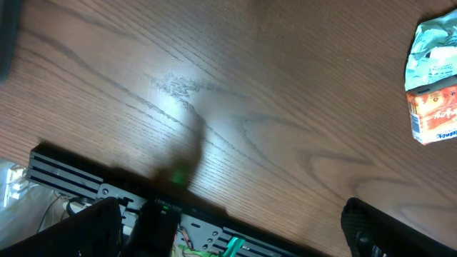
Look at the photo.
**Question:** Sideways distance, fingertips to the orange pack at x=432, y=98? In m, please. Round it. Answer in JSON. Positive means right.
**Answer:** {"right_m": 0.24}

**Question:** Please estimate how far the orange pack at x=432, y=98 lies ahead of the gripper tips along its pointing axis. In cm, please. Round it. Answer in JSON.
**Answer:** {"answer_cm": 19}

